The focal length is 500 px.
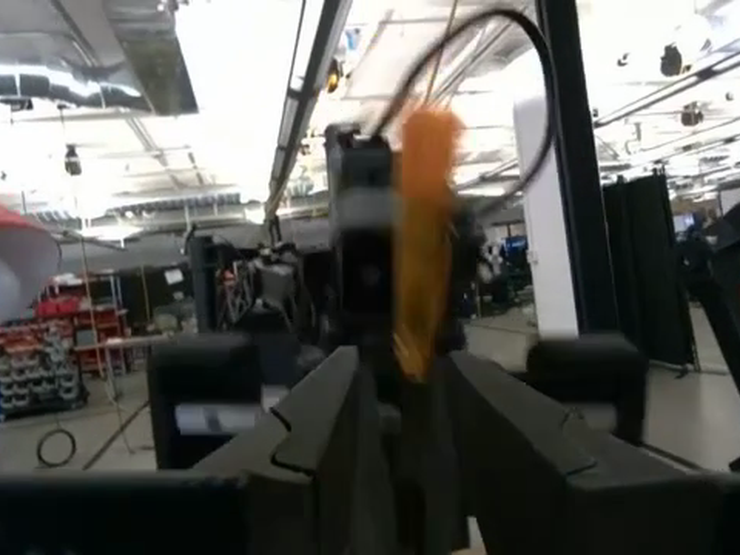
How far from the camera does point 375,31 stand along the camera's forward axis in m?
3.99

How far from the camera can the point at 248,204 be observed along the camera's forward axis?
5.39 metres

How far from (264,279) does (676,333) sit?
3904 millimetres

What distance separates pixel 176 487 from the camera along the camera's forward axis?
0.04 m

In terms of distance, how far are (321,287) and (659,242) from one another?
404.6 cm

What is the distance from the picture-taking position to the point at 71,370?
5.33 meters

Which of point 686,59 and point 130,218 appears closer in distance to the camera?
point 686,59

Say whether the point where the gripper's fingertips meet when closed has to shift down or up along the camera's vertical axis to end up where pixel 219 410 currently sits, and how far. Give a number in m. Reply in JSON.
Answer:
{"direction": "down", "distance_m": 0.030}

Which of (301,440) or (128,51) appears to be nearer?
(301,440)

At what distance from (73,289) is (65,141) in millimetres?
1653

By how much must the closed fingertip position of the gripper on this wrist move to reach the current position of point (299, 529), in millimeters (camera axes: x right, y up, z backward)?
(-15, -7, 56)

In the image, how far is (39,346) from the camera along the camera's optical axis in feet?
17.25

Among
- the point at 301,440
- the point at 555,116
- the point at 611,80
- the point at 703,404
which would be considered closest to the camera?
the point at 301,440

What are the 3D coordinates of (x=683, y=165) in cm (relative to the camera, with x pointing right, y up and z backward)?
(304.0, 108.4, -489.0)

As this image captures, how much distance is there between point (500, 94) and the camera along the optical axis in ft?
15.24

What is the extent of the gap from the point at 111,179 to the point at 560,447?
18.832 feet

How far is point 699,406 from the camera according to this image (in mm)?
3236

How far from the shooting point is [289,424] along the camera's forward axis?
7.0cm

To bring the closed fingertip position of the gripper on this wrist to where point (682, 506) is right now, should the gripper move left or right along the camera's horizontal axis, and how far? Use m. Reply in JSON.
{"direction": "right", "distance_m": 0.018}

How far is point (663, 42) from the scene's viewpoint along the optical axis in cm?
429.2

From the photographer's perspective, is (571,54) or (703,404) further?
(703,404)

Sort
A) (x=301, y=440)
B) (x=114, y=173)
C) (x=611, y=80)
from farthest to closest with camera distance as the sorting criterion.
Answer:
(x=114, y=173) → (x=611, y=80) → (x=301, y=440)

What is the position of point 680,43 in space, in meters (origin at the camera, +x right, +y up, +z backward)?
(2.662, 2.004, -4.325)

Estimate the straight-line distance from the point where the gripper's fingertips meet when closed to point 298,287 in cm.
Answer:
20.8

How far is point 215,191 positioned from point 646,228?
4.07 meters

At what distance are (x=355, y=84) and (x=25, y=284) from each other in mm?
4355

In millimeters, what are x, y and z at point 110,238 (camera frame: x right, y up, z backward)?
(-2737, 414, -5167)
